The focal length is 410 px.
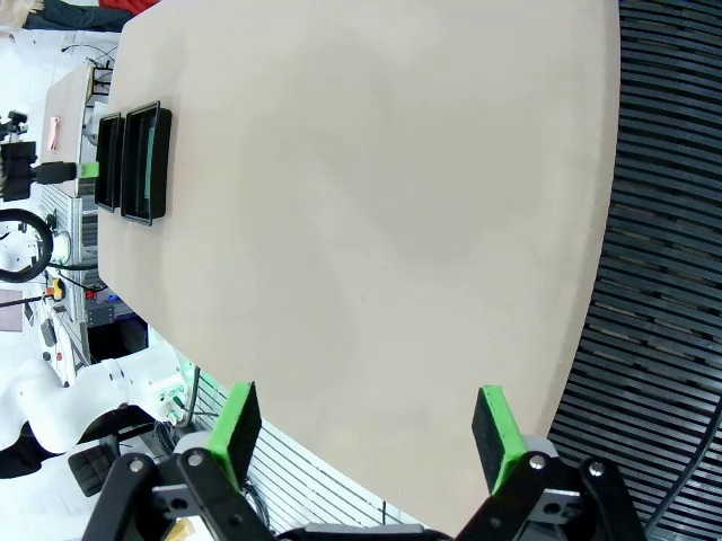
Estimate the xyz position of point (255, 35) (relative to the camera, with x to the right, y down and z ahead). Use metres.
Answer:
(-0.125, -0.292, 0.405)

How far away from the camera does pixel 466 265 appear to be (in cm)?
30.0

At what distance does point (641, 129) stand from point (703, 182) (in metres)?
0.051

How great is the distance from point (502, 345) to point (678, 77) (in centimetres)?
23.1

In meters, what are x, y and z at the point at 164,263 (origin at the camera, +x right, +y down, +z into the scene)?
(-0.312, -0.029, 0.586)

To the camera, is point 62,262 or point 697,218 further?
point 62,262

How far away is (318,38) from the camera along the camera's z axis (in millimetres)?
352

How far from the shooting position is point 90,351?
2.366 m

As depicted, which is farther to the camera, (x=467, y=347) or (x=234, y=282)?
(x=234, y=282)

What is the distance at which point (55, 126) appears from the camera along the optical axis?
1.558 m

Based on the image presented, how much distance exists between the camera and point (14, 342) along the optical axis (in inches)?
87.64

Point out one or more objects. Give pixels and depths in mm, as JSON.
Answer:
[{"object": "long black ribbed rack", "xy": [666, 282], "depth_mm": 196}]

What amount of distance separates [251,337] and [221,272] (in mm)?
93

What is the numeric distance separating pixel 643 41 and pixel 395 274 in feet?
0.871

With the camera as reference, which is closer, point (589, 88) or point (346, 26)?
point (589, 88)

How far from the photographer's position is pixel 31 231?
1934 mm

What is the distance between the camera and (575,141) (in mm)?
237

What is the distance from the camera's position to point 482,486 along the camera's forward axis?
12.28 inches
